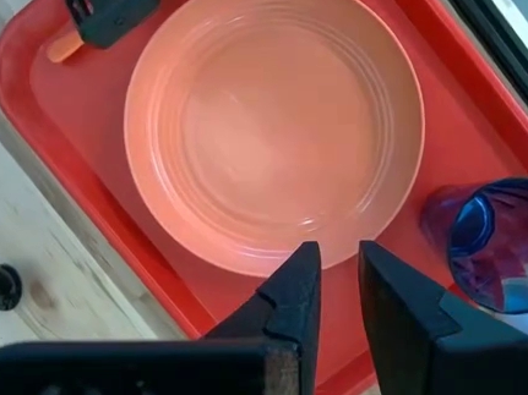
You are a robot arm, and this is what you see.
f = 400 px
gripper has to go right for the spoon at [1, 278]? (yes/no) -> No
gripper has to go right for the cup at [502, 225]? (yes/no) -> Yes
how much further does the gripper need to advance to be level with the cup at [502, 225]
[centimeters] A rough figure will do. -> Looks like 22 centimeters.
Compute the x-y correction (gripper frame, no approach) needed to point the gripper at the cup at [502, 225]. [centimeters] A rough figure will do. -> Move the gripper 16 centimeters right and 10 centimeters down.
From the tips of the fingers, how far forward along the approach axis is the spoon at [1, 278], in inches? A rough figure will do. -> Approx. 8 inches.
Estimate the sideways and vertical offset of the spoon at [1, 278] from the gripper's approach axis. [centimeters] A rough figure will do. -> Move 29 centimeters left and 15 centimeters down.
